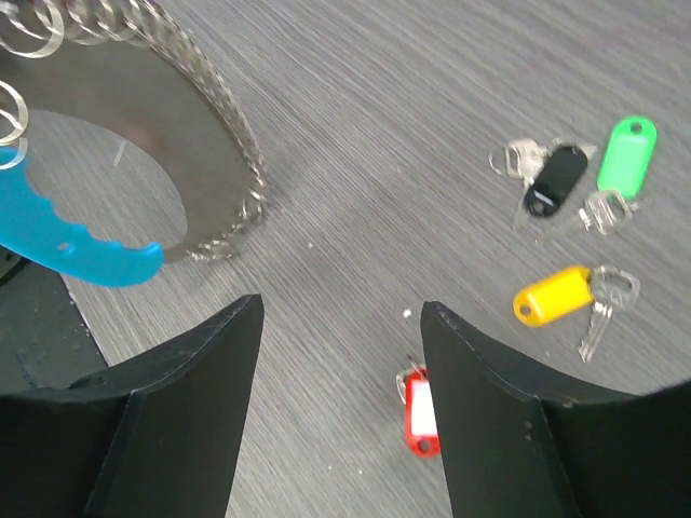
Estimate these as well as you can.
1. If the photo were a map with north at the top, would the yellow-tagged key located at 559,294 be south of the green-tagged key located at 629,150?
Yes
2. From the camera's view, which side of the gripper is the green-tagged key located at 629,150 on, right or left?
Right
